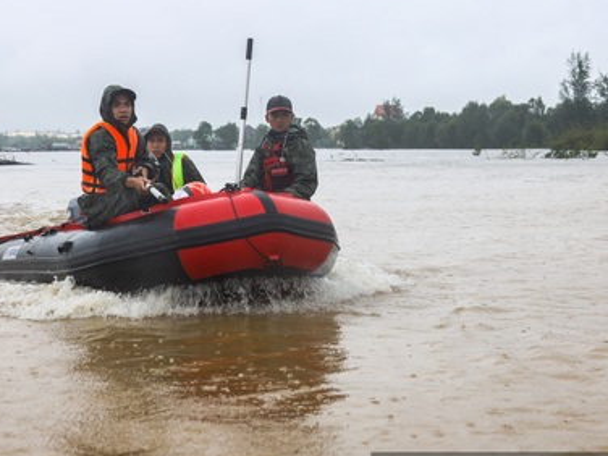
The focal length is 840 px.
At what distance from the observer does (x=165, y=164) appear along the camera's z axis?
7.68 m

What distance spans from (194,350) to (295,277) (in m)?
1.53

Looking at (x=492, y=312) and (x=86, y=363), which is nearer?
(x=86, y=363)

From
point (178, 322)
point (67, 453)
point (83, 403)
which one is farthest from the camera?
point (178, 322)

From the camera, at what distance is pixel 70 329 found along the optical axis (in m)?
5.66

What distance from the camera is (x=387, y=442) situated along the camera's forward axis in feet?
11.2

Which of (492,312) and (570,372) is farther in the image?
(492,312)

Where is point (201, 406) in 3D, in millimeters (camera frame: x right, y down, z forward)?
(-476, 827, 3882)

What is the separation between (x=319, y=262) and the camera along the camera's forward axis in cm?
638

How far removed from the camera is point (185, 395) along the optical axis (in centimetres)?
409

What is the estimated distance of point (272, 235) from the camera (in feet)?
19.5

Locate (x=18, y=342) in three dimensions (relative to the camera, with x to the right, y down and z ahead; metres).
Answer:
(-1.83, 0.73, 5.27)

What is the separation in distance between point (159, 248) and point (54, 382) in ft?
6.14

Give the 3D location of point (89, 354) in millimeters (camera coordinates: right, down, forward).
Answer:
(-1276, 757, 4942)

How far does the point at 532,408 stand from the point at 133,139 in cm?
405

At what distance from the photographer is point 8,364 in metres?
4.68

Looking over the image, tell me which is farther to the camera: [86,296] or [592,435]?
[86,296]

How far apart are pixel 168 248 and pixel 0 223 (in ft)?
26.8

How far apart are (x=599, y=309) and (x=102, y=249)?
11.8ft

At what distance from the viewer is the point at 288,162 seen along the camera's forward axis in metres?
7.25

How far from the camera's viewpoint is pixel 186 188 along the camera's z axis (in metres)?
6.69

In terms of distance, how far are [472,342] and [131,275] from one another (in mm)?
2557

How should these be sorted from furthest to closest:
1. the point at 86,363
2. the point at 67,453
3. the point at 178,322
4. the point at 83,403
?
the point at 178,322
the point at 86,363
the point at 83,403
the point at 67,453
